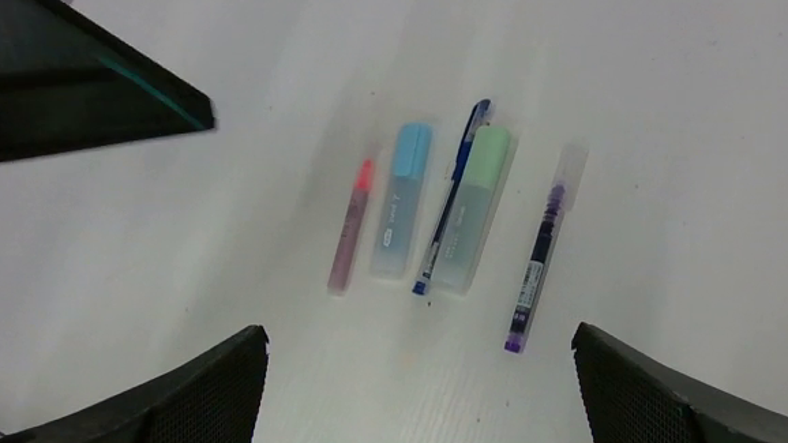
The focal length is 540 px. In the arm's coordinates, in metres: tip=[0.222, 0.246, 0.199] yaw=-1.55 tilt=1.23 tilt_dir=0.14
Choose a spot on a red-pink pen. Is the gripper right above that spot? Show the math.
Red-pink pen: pixel (338, 281)
Spot straight below the gripper: (523, 402)
Offset right in the image ≈ -0.125 m
Offset up in the image ≈ 0.091 m
Image right, in the arm's axes = (cos(yaw), sin(yaw)) = (cos(-1.55), sin(-1.55)) = (0.021, -1.000)
Image up, in the arm's axes = (-sin(yaw), cos(yaw)) = (1.000, 0.021)
Move = offset right × image right + offset up × image up = -0.125 × (0.021, -1.000) + 0.091 × (1.000, 0.021) = (0.088, 0.127) m
New position = tip + move = (0.222, 0.246) + (0.088, 0.127) = (0.310, 0.373) m
Distance to move = √(0.088² + 0.127²) = 0.155 m
Lined up (within 0.02 m)? 0.155 ≥ 0.02, so no
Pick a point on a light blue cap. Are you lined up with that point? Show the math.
Light blue cap: pixel (415, 135)
Spot straight below the gripper: (523, 402)
Offset right in the image ≈ -0.061 m
Offset up in the image ≈ 0.189 m
Image right, in the arm's axes = (cos(yaw), sin(yaw)) = (cos(-1.55), sin(-1.55)) = (0.021, -1.000)
Image up, in the arm's axes = (-sin(yaw), cos(yaw)) = (1.000, 0.021)
Move = offset right × image right + offset up × image up = -0.061 × (0.021, -1.000) + 0.189 × (1.000, 0.021) = (0.188, 0.065) m
New position = tip + move = (0.222, 0.246) + (0.188, 0.065) = (0.410, 0.311) m
Distance to move = √(0.188² + 0.065²) = 0.199 m
Lined up (within 0.02 m)? 0.199 ≥ 0.02, so no
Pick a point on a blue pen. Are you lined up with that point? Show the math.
Blue pen: pixel (480, 111)
Spot straight below the gripper: (523, 402)
Offset right in the image ≈ -0.014 m
Offset up in the image ≈ 0.203 m
Image right, in the arm's axes = (cos(yaw), sin(yaw)) = (cos(-1.55), sin(-1.55)) = (0.021, -1.000)
Image up, in the arm's axes = (-sin(yaw), cos(yaw)) = (1.000, 0.021)
Move = offset right × image right + offset up × image up = -0.014 × (0.021, -1.000) + 0.203 × (1.000, 0.021) = (0.203, 0.018) m
New position = tip + move = (0.222, 0.246) + (0.203, 0.018) = (0.425, 0.264) m
Distance to move = √(0.203² + 0.018²) = 0.204 m
Lined up (within 0.02 m)? 0.204 ≥ 0.02, so no
